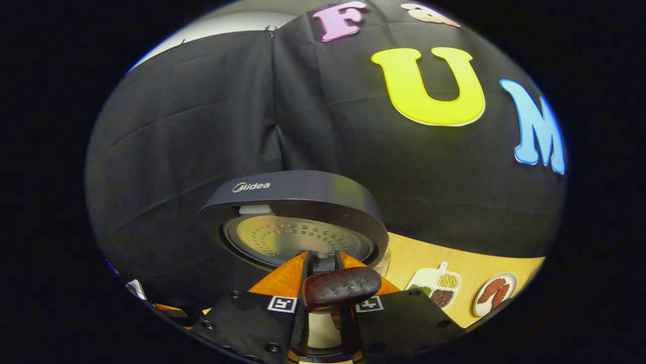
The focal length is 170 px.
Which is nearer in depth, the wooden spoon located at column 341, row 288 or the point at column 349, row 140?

the wooden spoon located at column 341, row 288

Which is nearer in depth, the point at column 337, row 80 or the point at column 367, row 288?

the point at column 367, row 288

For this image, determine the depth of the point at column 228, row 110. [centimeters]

61 cm

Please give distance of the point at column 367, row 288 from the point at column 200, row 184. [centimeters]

81 cm

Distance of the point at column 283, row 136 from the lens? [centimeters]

73 cm

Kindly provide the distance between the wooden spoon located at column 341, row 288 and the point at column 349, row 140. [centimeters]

55 cm

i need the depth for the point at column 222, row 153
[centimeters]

65 cm

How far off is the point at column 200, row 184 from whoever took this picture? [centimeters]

60 cm

